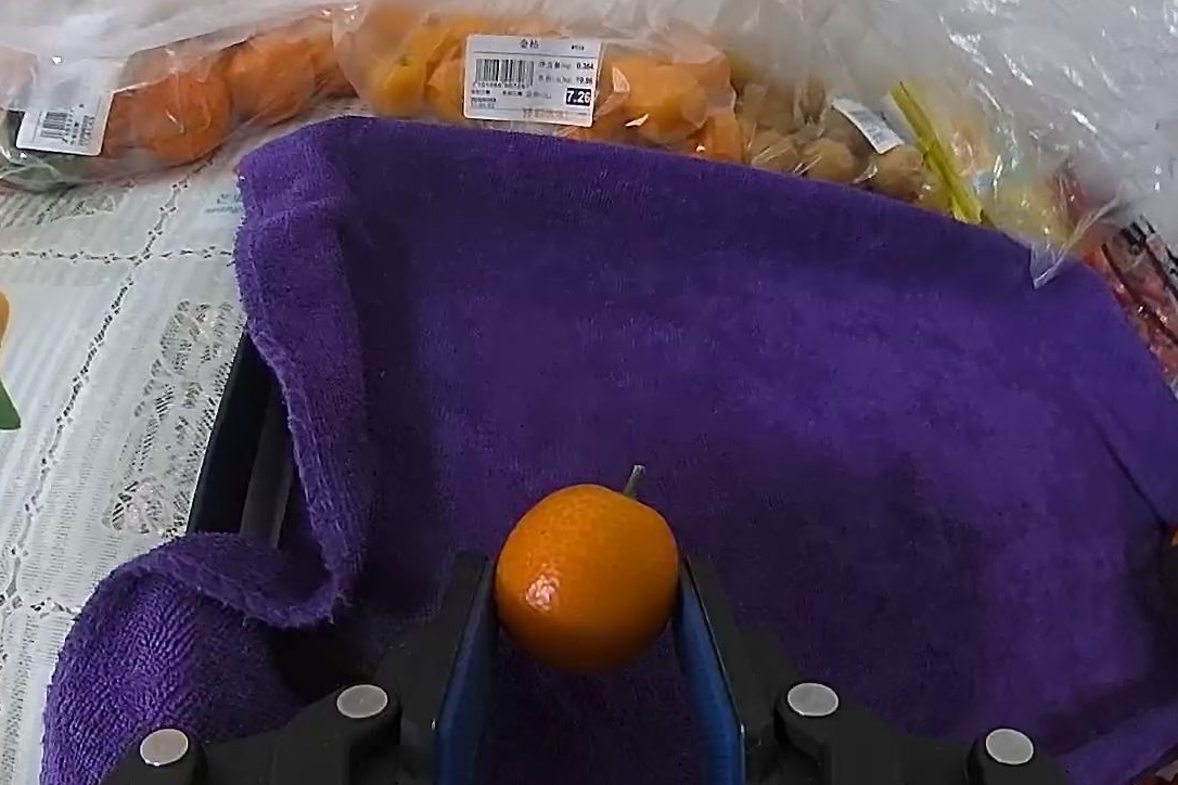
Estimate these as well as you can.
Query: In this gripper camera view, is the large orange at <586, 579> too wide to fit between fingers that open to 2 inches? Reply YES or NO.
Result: NO
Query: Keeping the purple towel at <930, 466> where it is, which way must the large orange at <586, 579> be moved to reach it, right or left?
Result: right
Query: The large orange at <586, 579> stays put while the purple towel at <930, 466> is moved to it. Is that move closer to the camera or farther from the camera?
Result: closer
